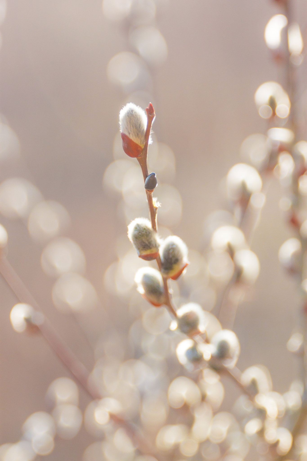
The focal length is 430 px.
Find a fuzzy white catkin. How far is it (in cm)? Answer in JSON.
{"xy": [143, 238], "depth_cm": 13.9}
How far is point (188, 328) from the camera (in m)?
0.16
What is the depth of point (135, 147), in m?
0.14
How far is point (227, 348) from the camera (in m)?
0.17
